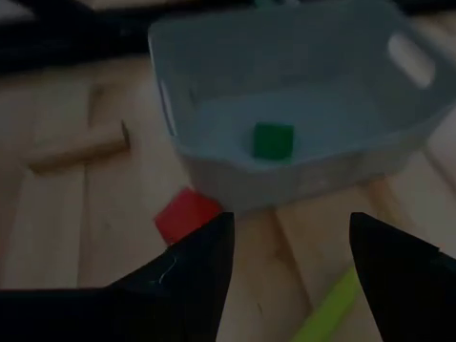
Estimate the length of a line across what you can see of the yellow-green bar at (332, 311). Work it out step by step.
Physical size ≈ 1.4 cm
Endpoints: (321, 302), (342, 319)
Apparent size = √((342 − 321)² + (319 − 302)²) = 27 px
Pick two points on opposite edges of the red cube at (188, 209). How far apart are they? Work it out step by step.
Physical size ≈ 3.6 cm
Endpoints: (158, 231), (207, 196)
Apparent size = √((207 − 158)² + (231 − 196)²) = 60 px
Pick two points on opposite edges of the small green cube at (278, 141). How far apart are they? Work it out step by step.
Physical size ≈ 3.2 cm
Endpoints: (253, 140), (293, 143)
Apparent size = √((293 − 253)² + (143 − 140)²) = 40 px
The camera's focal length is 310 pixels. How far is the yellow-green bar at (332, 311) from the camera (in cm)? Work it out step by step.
Depth = focal length × physical size ÷ apparent size = 310 × 1.4 ÷ 27 = 16.1 cm
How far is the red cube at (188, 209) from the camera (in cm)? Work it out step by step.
Depth = focal length × physical size ÷ apparent size = 310 × 3.6 ÷ 60 = 18.6 cm
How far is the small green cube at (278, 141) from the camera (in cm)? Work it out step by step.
Depth = focal length × physical size ÷ apparent size = 310 × 3.2 ÷ 40 = 24.8 cm
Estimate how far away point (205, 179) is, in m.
0.182
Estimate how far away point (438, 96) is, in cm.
22.1
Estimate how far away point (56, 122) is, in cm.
27.8
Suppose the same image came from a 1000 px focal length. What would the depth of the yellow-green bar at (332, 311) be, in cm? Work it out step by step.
Depth = focal length × physical size ÷ apparent size = 1000 × 1.4 ÷ 27 = 51.9 cm
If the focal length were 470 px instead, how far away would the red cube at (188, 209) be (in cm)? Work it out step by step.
Depth = focal length × physical size ÷ apparent size = 470 × 3.6 ÷ 60 = 28.2 cm
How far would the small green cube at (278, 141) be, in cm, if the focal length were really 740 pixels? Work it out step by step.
Depth = focal length × physical size ÷ apparent size = 740 × 3.2 ÷ 40 = 59.2 cm
